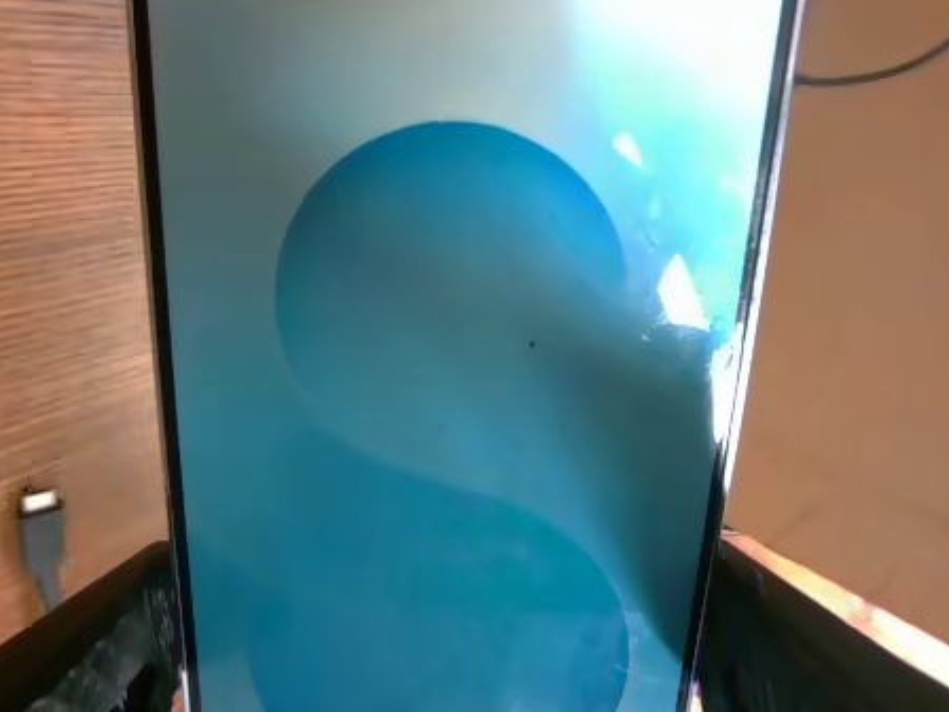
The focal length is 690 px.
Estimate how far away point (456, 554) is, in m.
0.09
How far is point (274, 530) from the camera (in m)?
0.09
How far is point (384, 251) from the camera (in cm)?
7.8
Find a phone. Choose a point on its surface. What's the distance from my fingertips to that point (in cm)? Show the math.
Where the fingertips would meet: at (433, 576), depth: about 9.5 cm
Phone: at (460, 130), depth: about 7.5 cm
Forward = object depth - fingertip depth = 7.5 - 9.5 = -2.0 cm
Right of the fingertips: about 0.3 cm
Down from the fingertips: about -5.6 cm
Total distance = sqrt(forward^2 + right^2 + down^2) = sqrt((-2.0)^2 + 0.3^2 + (-5.6)^2) = 6.0 cm
